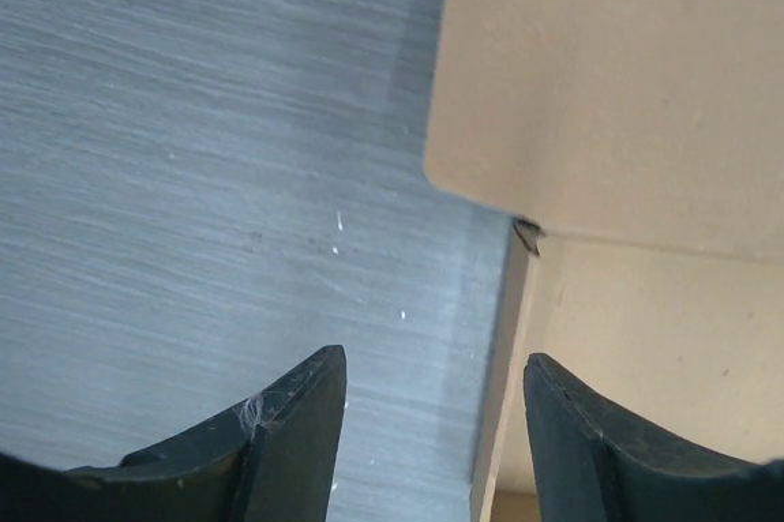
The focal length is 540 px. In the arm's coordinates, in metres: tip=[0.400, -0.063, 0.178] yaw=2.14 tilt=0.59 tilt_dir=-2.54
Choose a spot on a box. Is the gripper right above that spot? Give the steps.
Box: at (668, 116)
Where the gripper would land: (439, 239)
Error right in the image ≈ 0.106 m
Error up in the image ≈ 0.067 m
Image right, in the arm's axes = (cos(yaw), sin(yaw)) = (cos(2.14), sin(2.14)) = (-0.539, 0.842)
Image up, in the arm's axes = (-sin(yaw), cos(yaw)) = (-0.842, -0.539)
Move = error right * image right + error up * image up = 0.106 * (-0.539, 0.842) + 0.067 * (-0.842, -0.539) = (-0.114, 0.053) m
Target = tip + move = (0.400, -0.063) + (-0.114, 0.053) = (0.286, -0.010) m
Length of the move = sqrt((-0.114)^2 + 0.053^2) = 0.126 m
Lined up (within 0.02 m)? 0.126 >= 0.02, so no
